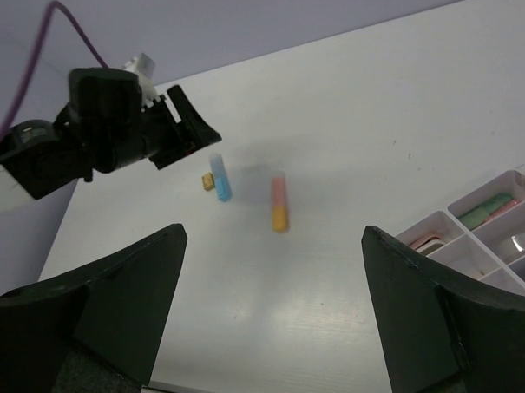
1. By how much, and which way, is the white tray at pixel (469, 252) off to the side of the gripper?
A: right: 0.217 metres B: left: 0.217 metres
A: right: 0.217 metres
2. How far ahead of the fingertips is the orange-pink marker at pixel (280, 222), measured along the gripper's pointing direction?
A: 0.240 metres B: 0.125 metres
A: 0.240 metres
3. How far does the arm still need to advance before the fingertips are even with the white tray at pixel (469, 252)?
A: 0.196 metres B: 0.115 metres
B: 0.115 metres
